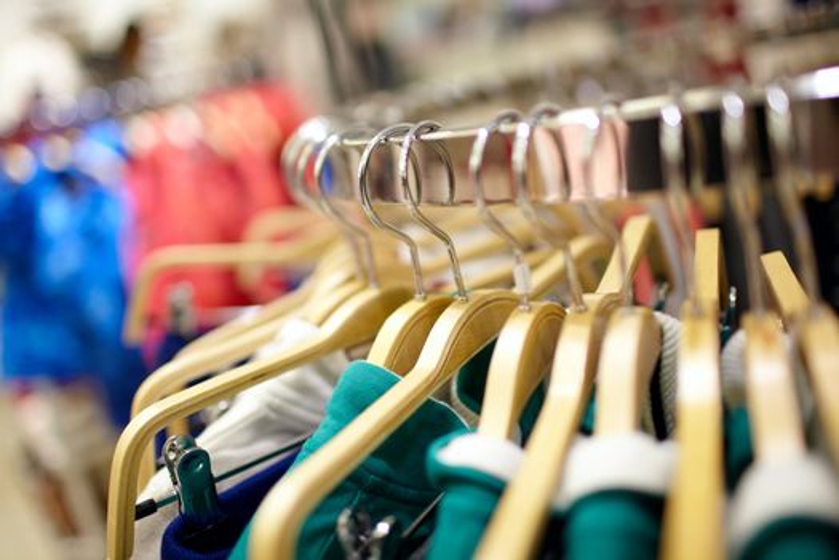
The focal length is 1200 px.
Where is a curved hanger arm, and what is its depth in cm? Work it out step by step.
Position in the image: (210, 260)
Endpoints: (133, 293), (331, 236)
Apparent size = √((331 - 133)² + (293 - 236)²) = 206 px
True size ≈ 17.2 cm
Depth = focal length · true size / apparent size = 1200 · 17.2 / 206 = 100.2 cm
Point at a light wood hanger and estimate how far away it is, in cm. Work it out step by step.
Position in the image: (761, 320)
Endpoints: (729, 93), (780, 458)
Apparent size = √((780 - 729)² + (458 - 93)²) = 369 px
True size ≈ 15.1 cm
Depth = focal length · true size / apparent size = 1200 · 15.1 / 369 = 49.1 cm
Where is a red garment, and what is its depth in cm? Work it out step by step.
Position in the image: (210, 181)
Endpoints: (152, 322), (258, 85)
Apparent size = √((258 - 152)² + (322 - 85)²) = 260 px
True size ≈ 31.6 cm
Depth = focal length · true size / apparent size = 1200 · 31.6 / 260 = 145.8 cm
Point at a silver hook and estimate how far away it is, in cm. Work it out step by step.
Position in the image: (788, 184)
Endpoints: (771, 85), (814, 308)
Apparent size = √((814 - 771)² + (308 - 85)²) = 227 px
True size ≈ 9.7 cm
Depth = focal length · true size / apparent size = 1200 · 9.7 / 227 = 51.3 cm
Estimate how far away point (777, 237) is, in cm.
103.4
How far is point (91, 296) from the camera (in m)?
1.43
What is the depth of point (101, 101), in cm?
157.1
